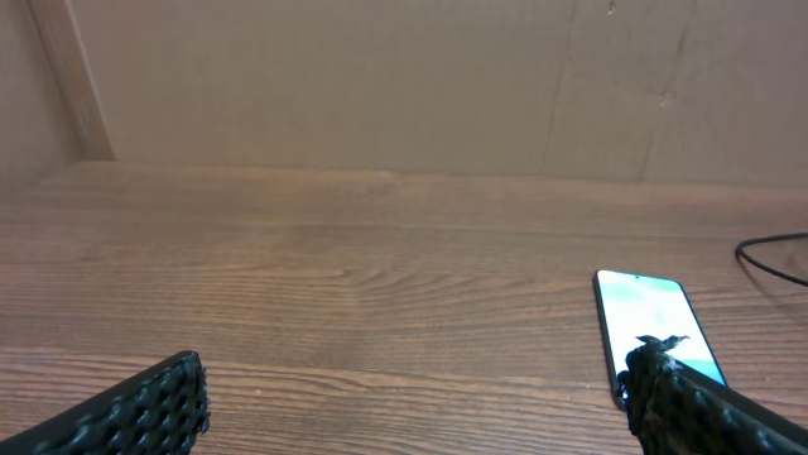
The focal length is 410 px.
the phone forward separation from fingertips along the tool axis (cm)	22
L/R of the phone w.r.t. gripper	right
